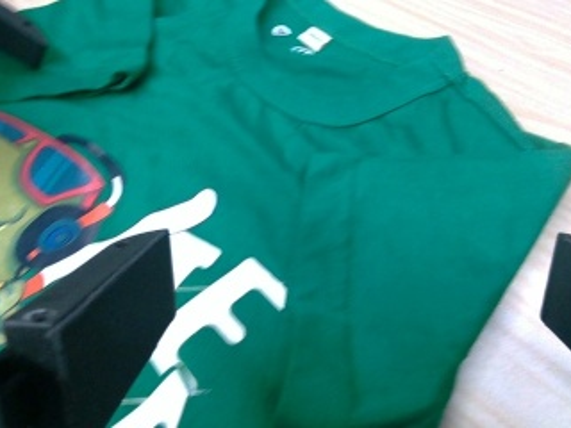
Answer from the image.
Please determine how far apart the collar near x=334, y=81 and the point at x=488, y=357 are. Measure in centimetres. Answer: 14.6cm
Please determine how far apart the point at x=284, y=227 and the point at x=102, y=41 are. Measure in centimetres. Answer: 15.7cm
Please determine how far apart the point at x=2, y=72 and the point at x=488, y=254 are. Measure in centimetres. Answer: 24.9cm
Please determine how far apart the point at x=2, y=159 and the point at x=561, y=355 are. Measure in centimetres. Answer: 23.9cm
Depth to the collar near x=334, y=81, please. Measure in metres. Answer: 0.200m
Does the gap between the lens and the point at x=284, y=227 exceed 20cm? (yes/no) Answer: no
